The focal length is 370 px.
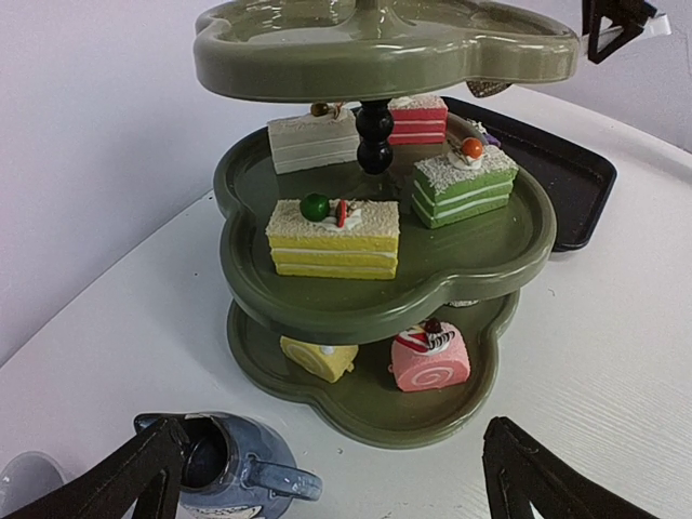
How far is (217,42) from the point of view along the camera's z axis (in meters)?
0.113

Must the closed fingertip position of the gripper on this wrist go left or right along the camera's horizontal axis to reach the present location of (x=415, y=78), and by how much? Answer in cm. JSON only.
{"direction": "right", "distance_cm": 2.5}

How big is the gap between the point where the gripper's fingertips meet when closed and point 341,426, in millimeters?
190

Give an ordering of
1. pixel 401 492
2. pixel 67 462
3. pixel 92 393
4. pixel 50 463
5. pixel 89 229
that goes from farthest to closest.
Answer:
pixel 89 229, pixel 92 393, pixel 67 462, pixel 401 492, pixel 50 463

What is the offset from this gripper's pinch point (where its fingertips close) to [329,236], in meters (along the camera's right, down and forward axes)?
(-0.003, -0.061, 0.085)

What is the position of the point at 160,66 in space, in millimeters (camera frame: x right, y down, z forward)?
(-219, -235, 389)

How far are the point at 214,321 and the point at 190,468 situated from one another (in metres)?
0.184

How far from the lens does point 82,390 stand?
0.310 meters

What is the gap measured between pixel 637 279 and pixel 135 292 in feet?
1.901

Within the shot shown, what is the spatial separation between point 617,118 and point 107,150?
0.929 meters

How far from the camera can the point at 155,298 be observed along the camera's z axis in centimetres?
38.7

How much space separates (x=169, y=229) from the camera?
47.0cm

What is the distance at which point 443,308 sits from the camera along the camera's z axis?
1.070ft

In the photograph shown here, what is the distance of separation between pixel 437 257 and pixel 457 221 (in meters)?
0.035

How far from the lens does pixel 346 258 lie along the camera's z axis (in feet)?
0.610

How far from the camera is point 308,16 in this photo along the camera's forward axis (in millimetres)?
201

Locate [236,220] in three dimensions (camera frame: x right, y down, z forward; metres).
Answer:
(-0.063, -0.021, 0.230)

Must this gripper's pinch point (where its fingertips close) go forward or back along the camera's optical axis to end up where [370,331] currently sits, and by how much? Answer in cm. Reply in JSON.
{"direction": "forward", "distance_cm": 7.6}

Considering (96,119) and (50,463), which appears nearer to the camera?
(50,463)

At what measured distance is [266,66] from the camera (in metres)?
0.103

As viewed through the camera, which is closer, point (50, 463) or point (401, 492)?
point (50, 463)

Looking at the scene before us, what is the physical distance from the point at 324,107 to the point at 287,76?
0.176 meters

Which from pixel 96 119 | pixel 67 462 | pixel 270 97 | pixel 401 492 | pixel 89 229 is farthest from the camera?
pixel 89 229

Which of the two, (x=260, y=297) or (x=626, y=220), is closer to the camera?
(x=260, y=297)

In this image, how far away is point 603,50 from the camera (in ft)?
1.002

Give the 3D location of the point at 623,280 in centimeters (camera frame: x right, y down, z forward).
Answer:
(31.4, 3.0, 31.9)

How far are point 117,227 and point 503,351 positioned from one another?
1.569 ft
